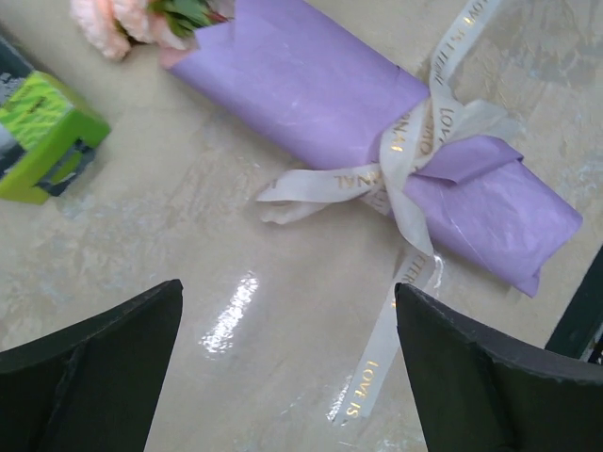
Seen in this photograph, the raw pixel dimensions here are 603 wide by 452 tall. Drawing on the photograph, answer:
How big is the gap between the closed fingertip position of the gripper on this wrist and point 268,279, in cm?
17.4

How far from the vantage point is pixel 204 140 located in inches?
12.94

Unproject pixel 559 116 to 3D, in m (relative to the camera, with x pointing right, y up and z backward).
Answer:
(0.221, 0.099, -0.319)

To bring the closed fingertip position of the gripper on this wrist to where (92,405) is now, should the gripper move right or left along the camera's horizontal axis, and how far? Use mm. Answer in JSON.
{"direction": "left", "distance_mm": 42}

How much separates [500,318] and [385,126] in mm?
191

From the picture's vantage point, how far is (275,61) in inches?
10.43

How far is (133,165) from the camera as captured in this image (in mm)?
330

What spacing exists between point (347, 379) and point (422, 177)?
0.18 metres

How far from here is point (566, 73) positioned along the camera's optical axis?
0.32m

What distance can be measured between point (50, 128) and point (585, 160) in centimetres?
44.2

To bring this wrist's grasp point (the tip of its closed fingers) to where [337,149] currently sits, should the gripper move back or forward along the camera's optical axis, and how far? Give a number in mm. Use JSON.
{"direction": "forward", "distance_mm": 118}

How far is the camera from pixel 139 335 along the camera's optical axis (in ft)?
0.36

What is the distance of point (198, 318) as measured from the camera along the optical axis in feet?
1.05

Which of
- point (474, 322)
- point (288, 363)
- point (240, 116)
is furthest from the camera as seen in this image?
point (288, 363)

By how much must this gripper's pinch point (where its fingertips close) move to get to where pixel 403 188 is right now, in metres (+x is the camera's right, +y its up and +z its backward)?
(0.078, 0.054, -0.118)

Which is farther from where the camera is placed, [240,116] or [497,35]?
[497,35]

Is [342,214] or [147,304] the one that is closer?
[147,304]

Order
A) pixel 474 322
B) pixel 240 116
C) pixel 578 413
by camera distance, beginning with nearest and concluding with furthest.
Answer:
pixel 578 413, pixel 474 322, pixel 240 116

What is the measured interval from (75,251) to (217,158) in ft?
0.50

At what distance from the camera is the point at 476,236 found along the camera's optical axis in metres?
0.27

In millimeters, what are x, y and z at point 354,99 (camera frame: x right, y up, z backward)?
(35, 95, -269)

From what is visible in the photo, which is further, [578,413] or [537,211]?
[537,211]

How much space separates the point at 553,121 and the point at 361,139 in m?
0.19

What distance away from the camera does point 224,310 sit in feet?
1.05

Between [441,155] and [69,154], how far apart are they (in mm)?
302

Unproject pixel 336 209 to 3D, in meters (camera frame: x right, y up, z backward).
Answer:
(0.025, 0.017, -0.321)

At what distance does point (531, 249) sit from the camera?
27.1cm
